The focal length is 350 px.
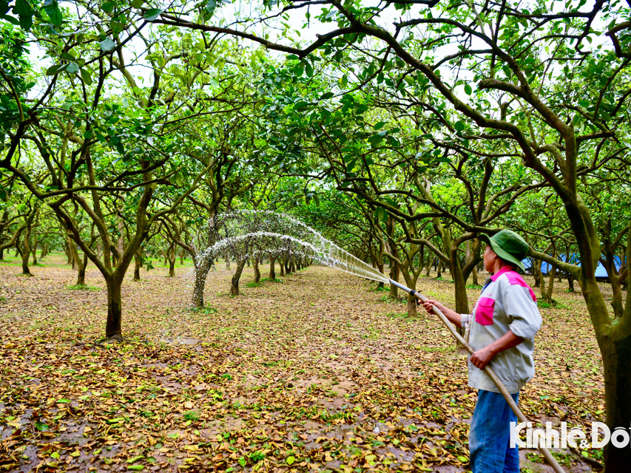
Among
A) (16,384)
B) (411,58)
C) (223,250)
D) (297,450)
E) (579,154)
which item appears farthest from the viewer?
(223,250)

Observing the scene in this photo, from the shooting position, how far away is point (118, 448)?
415cm

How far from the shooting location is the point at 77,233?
24.2 feet

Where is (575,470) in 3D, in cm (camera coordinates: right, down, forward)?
(288, 258, 383)

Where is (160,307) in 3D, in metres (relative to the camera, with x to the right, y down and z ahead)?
(-5.85, 2.66, 13.40)

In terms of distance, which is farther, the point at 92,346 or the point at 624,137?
the point at 92,346

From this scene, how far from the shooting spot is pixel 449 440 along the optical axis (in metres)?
4.40

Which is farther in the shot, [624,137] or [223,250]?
[223,250]

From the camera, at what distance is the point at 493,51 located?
3689 millimetres

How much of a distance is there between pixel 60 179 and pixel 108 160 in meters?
1.66

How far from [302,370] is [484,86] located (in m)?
5.86

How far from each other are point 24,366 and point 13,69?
195 inches

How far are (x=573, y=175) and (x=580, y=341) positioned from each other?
8.62 metres

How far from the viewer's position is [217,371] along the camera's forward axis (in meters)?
6.85

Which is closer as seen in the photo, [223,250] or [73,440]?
[73,440]

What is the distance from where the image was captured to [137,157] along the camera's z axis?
20.3ft

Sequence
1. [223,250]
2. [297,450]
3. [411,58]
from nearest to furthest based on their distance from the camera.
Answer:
[411,58]
[297,450]
[223,250]

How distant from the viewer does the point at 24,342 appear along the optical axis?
7.58 m

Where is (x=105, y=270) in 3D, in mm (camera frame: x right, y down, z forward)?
(-4688, 750, 7956)

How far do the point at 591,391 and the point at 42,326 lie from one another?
12.2m

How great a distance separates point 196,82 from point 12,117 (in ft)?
13.2

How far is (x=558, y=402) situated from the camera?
18.0 ft

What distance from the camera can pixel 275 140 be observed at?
4601mm
